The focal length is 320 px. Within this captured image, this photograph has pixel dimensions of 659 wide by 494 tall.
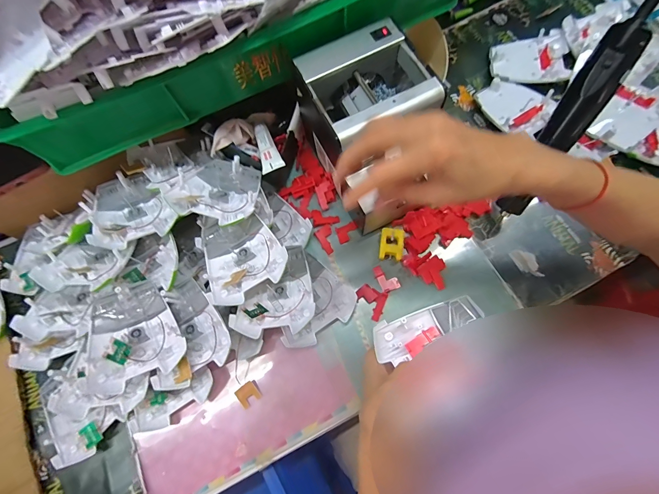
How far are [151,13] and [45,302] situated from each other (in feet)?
1.153

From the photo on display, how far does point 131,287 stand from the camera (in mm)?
373

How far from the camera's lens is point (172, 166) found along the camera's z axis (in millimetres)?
434

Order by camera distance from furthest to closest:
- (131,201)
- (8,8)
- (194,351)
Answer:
1. (131,201)
2. (194,351)
3. (8,8)

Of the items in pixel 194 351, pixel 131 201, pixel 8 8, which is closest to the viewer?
pixel 8 8

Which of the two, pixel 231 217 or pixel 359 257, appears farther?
pixel 359 257

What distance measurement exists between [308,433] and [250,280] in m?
0.190

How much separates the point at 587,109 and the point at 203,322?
475 millimetres

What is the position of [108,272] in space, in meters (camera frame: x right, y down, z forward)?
(-0.259, 0.029, 0.372)

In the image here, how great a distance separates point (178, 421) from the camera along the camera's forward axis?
0.390 meters

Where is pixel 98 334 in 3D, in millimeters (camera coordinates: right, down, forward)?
(-255, 97, 350)

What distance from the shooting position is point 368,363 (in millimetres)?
324

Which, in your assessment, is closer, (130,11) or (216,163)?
(130,11)

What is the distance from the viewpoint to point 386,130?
0.715ft

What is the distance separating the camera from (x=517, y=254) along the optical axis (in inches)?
16.34

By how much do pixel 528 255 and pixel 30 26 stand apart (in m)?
0.550

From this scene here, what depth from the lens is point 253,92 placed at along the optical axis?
0.443 meters

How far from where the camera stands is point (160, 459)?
370 mm

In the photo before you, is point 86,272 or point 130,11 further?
point 86,272

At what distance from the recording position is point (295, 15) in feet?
1.084

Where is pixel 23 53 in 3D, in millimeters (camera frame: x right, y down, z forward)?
(-238, -151, 247)

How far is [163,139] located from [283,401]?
38.7 cm

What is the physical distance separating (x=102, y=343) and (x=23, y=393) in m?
0.171
